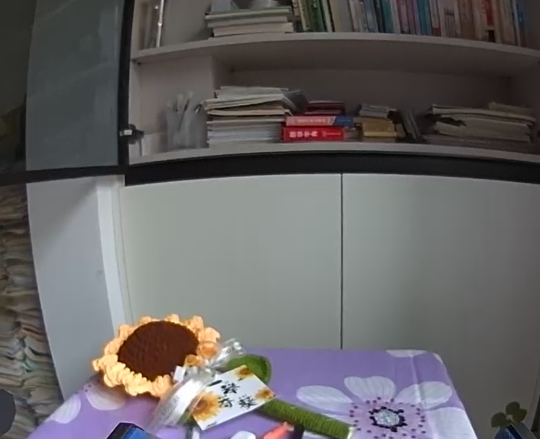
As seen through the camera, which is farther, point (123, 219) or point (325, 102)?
point (325, 102)

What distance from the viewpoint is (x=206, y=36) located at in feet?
3.121

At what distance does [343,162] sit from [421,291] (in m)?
0.331

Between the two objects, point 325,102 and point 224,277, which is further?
point 325,102

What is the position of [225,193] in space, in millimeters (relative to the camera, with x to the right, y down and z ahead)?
(-98, -60, 898)

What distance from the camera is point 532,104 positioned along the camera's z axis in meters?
0.875

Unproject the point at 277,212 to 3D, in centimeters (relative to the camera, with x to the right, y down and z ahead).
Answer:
(1.6, -1.6, 88.5)

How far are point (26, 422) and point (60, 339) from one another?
1.650 ft

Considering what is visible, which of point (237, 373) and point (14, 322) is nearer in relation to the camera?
point (237, 373)

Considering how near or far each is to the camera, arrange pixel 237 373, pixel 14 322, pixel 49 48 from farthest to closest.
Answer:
1. pixel 14 322
2. pixel 49 48
3. pixel 237 373

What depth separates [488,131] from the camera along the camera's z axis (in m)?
0.906

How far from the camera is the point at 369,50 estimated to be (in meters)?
0.939

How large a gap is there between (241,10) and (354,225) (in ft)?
1.902

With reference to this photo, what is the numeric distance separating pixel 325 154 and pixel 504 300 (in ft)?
1.739

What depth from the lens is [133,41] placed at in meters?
0.915

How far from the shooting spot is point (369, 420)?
46.0 centimetres

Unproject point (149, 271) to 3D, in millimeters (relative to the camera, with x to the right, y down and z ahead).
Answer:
(-291, 115, 951)

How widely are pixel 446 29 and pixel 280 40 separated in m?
0.431

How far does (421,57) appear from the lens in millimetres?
956

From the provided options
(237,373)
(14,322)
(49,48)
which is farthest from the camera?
(14,322)

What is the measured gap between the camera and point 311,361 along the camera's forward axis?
643mm

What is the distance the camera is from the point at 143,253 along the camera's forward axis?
94.7cm

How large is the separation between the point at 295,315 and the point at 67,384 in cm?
66.3
